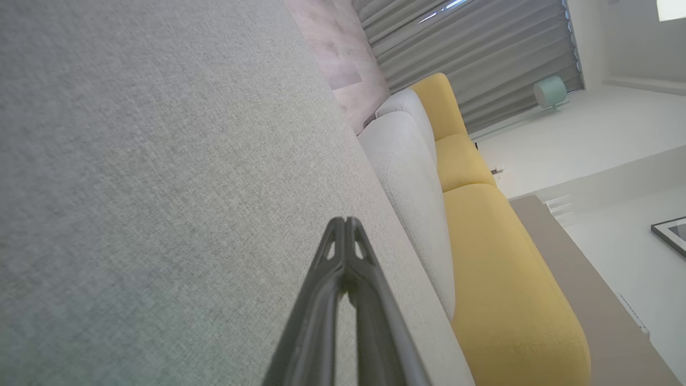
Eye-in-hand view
(1) Please tell me the depth of pixel (512,268) as seen from the camera. Measure in meters. Roughly is fine.
Solution: 0.9
(2) Has the yellow sofa seat seen at (493,252) got more than 0.5 m of space between it and the camera? Write 1 for yes and 0 for no.
Solution: 1
(3) Give me the depth of pixel (514,40). Measure in meters. Roughly is fine.
Solution: 2.9
